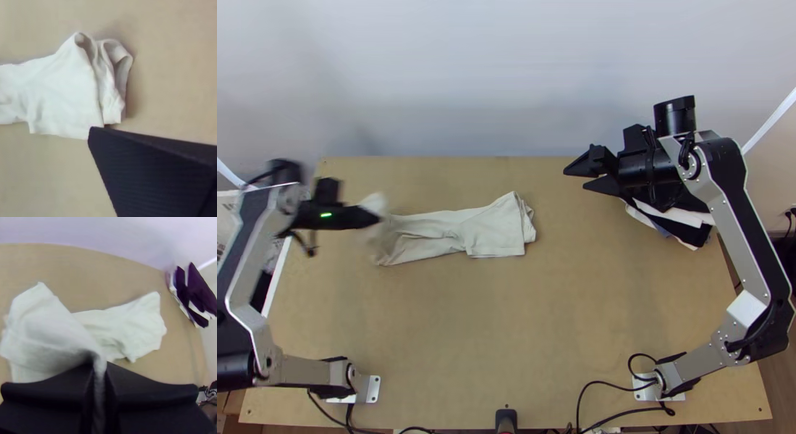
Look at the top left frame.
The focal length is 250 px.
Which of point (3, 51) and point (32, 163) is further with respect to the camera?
point (3, 51)

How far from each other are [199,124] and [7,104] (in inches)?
15.59

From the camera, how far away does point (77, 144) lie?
43.6 cm

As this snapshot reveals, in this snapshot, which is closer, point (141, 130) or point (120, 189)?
point (120, 189)

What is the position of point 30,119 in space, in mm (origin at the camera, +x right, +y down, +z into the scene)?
(-153, 23, 473)

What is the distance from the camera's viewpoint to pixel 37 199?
0.470m

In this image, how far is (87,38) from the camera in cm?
39.2

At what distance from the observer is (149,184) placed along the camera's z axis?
2.98 inches

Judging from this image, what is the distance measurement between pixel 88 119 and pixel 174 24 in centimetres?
20.3

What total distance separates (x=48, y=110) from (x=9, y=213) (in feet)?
0.854

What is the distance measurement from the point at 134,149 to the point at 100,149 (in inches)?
0.98

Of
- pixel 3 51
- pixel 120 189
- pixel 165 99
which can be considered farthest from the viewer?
pixel 3 51

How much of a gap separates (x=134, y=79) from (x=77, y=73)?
0.298ft

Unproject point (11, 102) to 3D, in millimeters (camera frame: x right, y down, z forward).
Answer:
(-209, -11, 510)

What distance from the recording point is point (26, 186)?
0.485 m

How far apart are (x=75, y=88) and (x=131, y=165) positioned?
0.332 meters

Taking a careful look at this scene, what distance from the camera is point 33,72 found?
484 millimetres

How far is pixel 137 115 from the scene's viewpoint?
0.391m

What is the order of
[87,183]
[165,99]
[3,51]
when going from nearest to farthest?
1. [165,99]
2. [87,183]
3. [3,51]

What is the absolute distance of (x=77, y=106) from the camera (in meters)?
0.419

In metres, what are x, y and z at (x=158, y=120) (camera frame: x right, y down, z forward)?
(0.077, 0.019, 0.375)

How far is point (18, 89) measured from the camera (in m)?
0.503
